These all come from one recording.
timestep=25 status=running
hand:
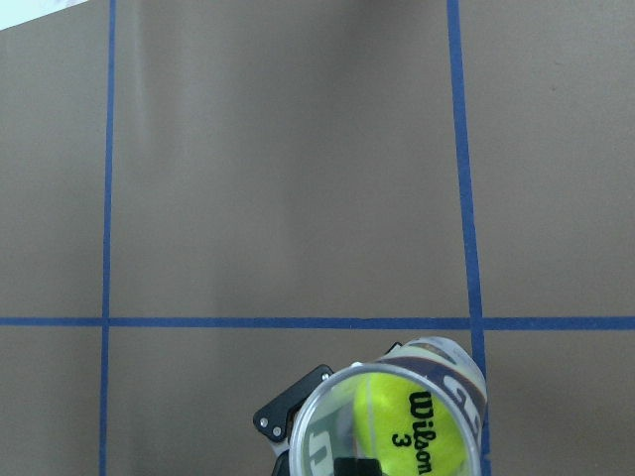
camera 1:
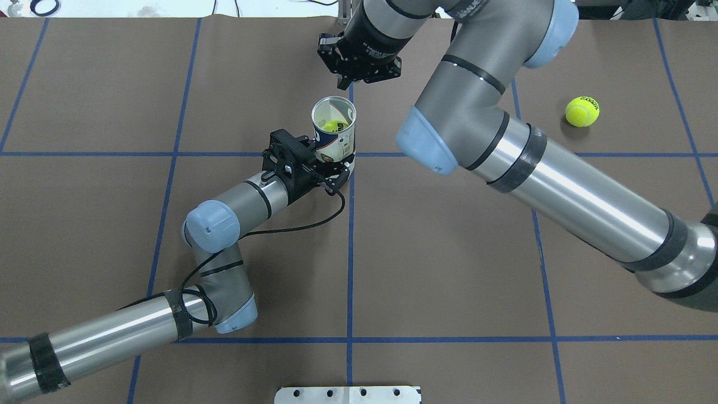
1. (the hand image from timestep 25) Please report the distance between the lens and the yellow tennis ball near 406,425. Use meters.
0.20 m
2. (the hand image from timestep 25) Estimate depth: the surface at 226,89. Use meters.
0.49 m
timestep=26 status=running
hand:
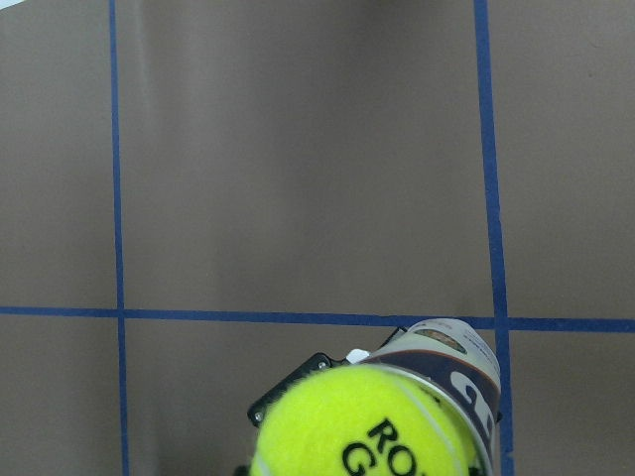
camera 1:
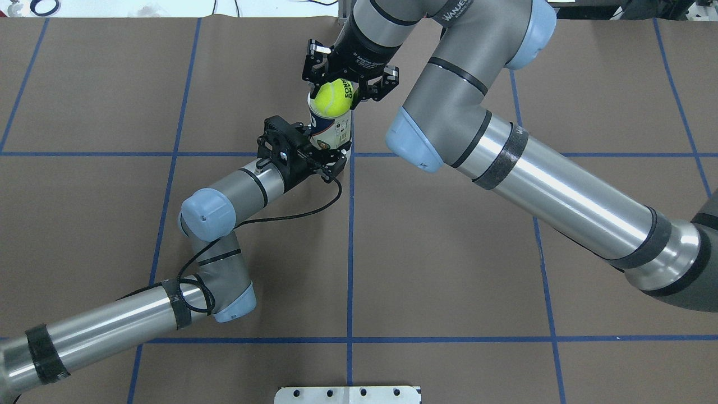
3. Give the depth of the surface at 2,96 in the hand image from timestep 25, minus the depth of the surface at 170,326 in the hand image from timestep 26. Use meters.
0.13 m
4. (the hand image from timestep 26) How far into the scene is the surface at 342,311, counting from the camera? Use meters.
0.41 m
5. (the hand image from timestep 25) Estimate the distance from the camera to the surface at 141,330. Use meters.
0.50 m
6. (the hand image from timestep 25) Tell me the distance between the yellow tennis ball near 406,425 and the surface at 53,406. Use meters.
0.50 m
